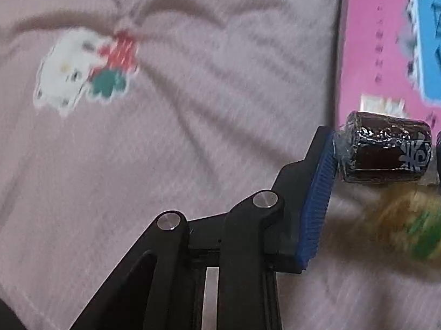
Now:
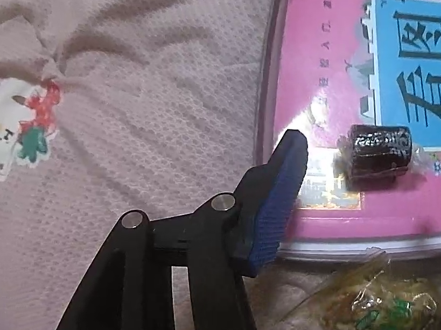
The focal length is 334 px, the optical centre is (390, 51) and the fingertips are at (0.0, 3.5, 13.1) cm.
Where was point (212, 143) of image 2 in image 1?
[290, 86]
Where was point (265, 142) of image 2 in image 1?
[335, 89]
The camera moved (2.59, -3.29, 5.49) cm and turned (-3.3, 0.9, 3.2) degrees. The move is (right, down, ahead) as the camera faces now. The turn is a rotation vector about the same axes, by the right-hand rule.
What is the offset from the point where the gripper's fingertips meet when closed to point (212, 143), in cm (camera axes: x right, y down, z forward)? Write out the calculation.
In image 1: (290, 86)
Lens distortion: too large to triangulate
Depth ≈ 15.0 cm
Right of the camera ≈ -9.2 cm
Down from the camera ≈ 4.8 cm
From the fingertips = (right, down, depth) - fingertips = (-9.2, 4.8, 15.0) - (0.0, 3.5, 13.1) = (-9.2, 1.3, 1.9) cm
Is that point where the fingertips would close? no
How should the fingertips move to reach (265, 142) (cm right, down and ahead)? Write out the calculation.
In image 1: (335, 89)
Lens distortion: too large to triangulate
Depth ≈ 14.7 cm
Right of the camera ≈ -6.0 cm
Down from the camera ≈ 4.3 cm
From the fingertips = (right, down, depth) - fingertips = (-6.0, 4.3, 14.7) - (0.0, 3.5, 13.1) = (-6.0, 0.8, 1.6) cm
Is that point where the fingertips would close? no
